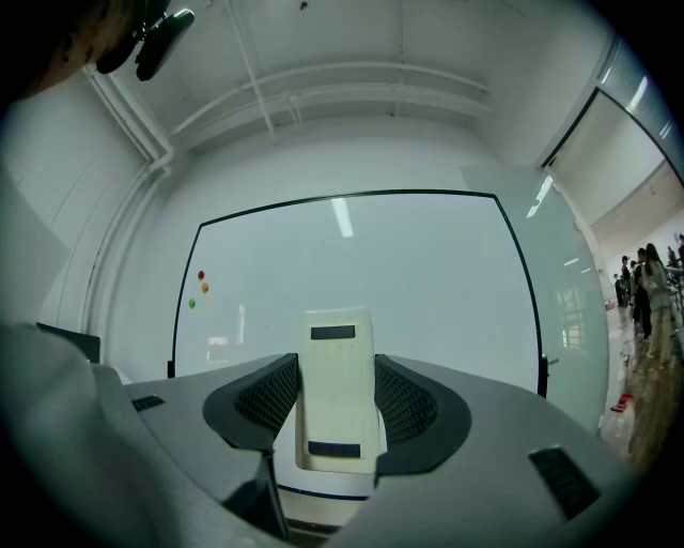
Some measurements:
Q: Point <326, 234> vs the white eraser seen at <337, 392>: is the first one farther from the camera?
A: Yes
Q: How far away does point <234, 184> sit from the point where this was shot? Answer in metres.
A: About 1.126 meters
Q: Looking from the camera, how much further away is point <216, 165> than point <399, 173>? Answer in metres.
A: About 0.320 meters
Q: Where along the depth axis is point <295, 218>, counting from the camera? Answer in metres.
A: About 0.488 meters
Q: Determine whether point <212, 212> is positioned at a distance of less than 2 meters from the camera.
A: Yes
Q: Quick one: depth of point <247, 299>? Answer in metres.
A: About 0.420 meters
